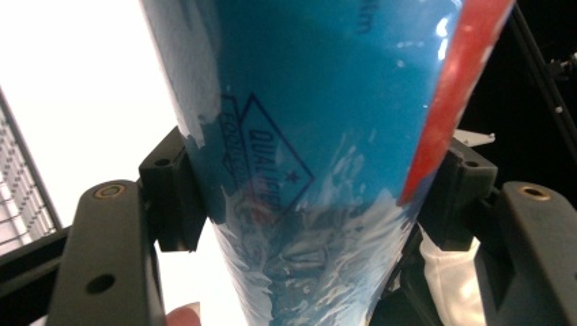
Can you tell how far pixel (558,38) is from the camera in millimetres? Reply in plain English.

That's 991 millimeters.

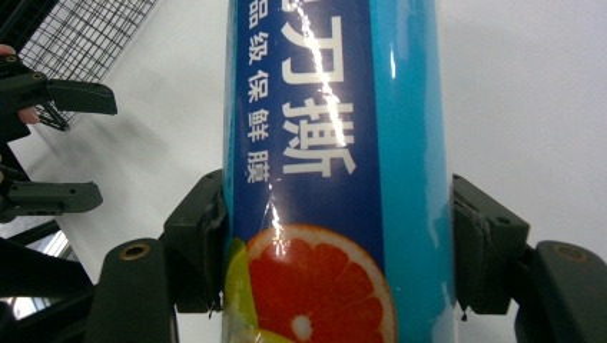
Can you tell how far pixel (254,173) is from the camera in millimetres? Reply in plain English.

That's 59 millimeters.

